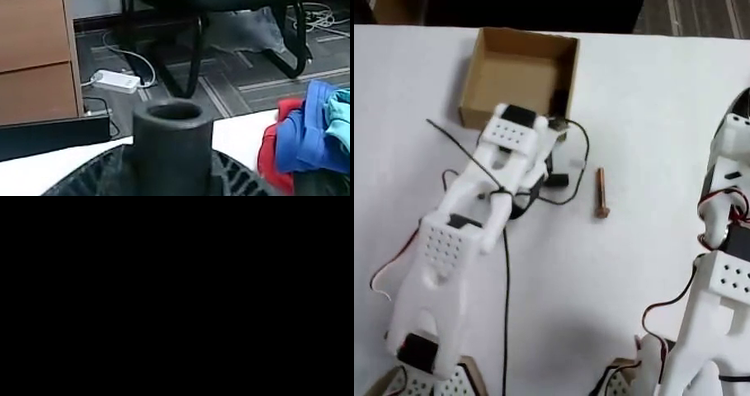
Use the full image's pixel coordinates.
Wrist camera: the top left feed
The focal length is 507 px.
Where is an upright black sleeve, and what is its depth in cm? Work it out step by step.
Location: (172, 183)
Edges: (134, 180), (211, 182)
Size in the image = √((211 − 134)² + (182 − 180)²) = 77 px
True size ≈ 1.9 cm
Depth = focal length × true size / size in the image = 507 × 1.9 / 77 = 12.5 cm
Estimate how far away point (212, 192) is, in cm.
12.7
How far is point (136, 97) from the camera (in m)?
1.853
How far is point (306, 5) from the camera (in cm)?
253.8
